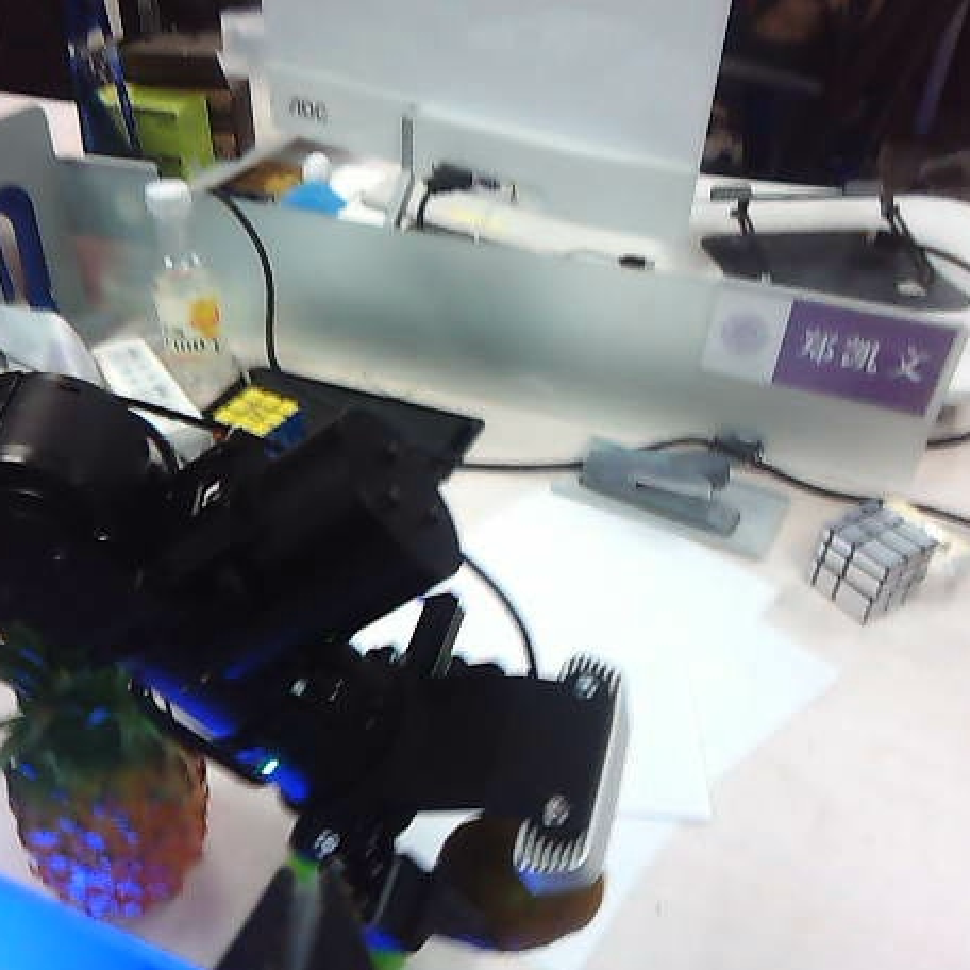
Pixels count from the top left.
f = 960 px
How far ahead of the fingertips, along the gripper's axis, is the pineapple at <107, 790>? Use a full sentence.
The forward offset of the pineapple at <107, 790> from the gripper's fingertips along the approach axis is 0.28 m.
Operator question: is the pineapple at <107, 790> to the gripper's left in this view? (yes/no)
yes
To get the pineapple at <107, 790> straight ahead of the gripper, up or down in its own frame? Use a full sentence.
For pointing at the pineapple at <107, 790>, the required vertical shift in gripper coordinates is down.
